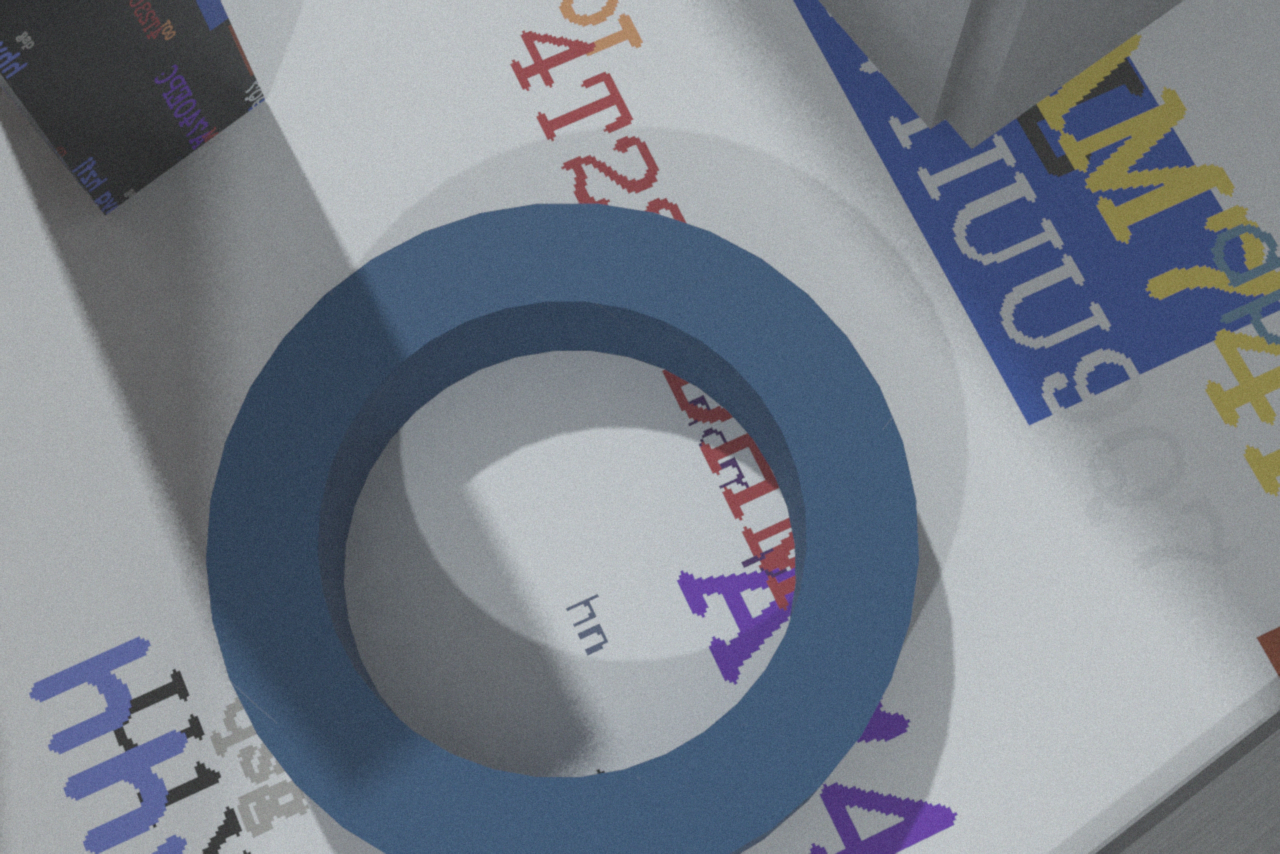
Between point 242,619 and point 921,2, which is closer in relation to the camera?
point 242,619

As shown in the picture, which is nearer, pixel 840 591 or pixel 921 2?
pixel 840 591

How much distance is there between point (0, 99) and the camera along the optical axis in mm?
327

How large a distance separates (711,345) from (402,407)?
55mm

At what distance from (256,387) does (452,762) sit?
6.8 cm

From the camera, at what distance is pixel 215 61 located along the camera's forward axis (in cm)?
30.5

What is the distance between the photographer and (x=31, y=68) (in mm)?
272

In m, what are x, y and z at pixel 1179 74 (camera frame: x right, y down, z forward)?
(0.098, -0.064, 0.325)

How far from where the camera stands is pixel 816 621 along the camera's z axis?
272 millimetres

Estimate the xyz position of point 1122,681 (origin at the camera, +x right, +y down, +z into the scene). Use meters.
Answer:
(0.079, 0.042, 0.293)

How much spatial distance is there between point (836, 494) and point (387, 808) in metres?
0.083

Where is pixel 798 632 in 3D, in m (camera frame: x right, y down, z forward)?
(0.024, 0.031, 0.272)

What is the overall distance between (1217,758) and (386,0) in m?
0.197

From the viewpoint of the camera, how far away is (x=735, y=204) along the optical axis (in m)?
0.319

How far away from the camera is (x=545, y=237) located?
0.291m

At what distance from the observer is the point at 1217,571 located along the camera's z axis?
298 mm

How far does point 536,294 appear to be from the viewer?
0.288 metres

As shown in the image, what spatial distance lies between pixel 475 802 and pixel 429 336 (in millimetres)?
74

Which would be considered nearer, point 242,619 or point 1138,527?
point 242,619

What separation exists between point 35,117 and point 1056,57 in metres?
0.170

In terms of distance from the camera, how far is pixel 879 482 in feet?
0.913
